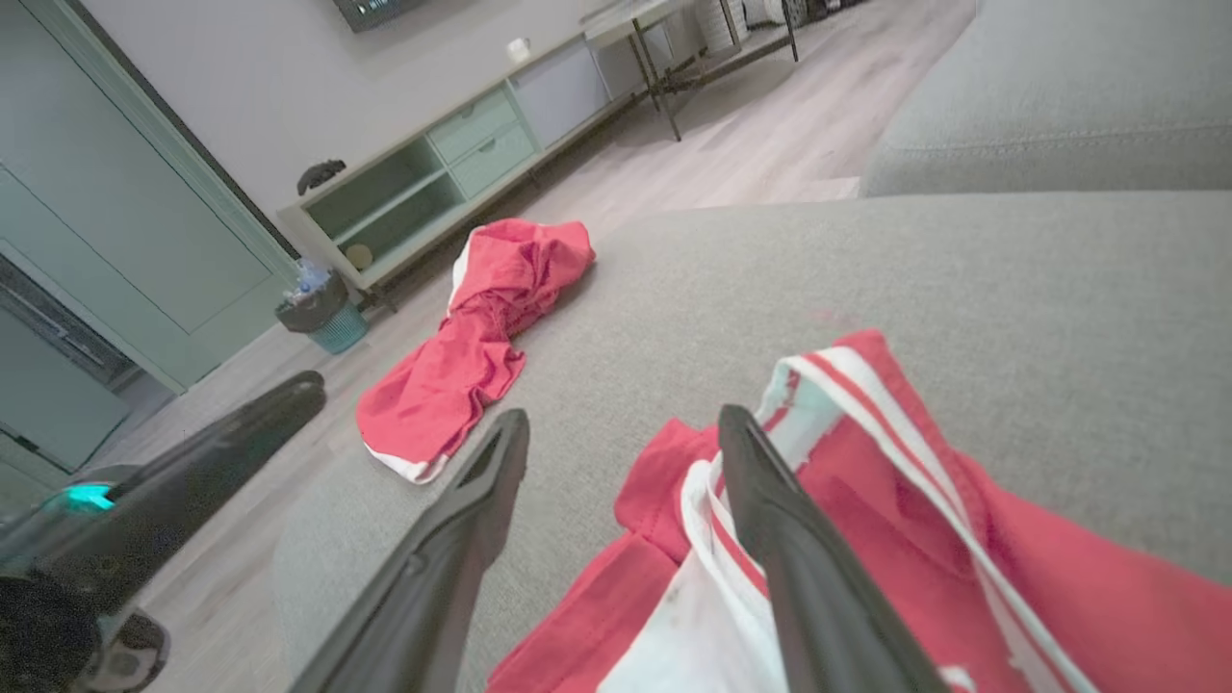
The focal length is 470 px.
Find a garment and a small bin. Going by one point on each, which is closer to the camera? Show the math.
Garment: at (1041, 609), depth ≈ 10.0 cm
Small bin: at (322, 316), depth ≈ 169.1 cm
Depths: 10.0 < 169.1
Closer: garment
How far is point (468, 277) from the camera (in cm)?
41.3
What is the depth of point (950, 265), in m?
0.23
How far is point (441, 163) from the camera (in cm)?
191.8
